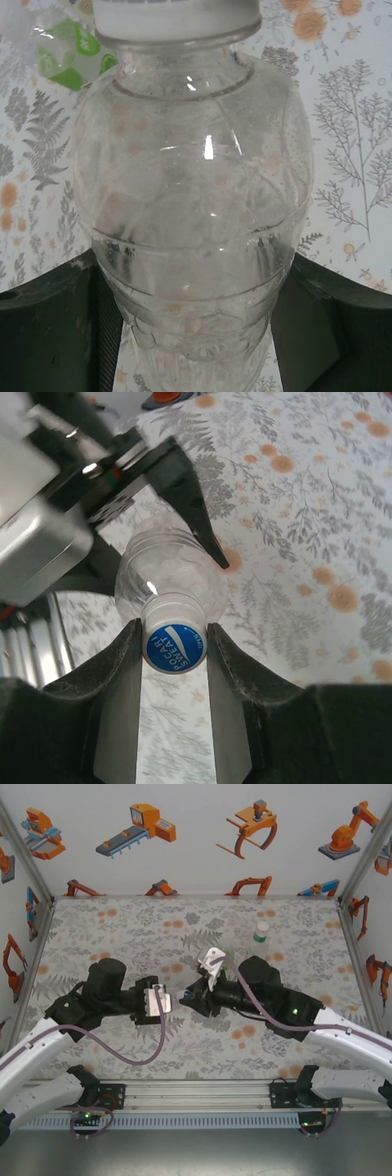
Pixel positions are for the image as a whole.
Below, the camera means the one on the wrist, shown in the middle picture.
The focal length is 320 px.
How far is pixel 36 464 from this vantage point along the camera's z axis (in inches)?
3.49

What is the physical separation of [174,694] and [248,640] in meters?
0.34

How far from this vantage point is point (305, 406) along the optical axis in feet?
2.08

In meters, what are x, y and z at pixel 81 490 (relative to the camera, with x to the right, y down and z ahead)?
(-0.037, -0.031, 0.101)

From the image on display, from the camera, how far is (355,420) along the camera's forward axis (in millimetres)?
617

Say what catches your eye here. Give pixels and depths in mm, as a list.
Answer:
- blue cap (173, 649): 106 mm

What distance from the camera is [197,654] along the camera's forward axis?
0.10 meters

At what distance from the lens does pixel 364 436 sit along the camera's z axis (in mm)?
599

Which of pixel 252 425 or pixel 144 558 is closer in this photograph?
pixel 144 558

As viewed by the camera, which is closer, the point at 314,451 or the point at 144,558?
the point at 144,558

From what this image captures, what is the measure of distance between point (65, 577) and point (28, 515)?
0.296 feet

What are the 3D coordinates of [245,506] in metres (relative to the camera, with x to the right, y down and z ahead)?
(0.082, -0.133, 0.531)

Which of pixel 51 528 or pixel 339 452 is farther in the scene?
pixel 339 452

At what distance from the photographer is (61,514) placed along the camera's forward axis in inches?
4.02

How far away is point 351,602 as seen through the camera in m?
0.46

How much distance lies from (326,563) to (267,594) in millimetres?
106

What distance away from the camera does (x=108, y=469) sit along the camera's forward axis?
0.481 feet

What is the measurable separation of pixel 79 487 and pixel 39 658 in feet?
1.28
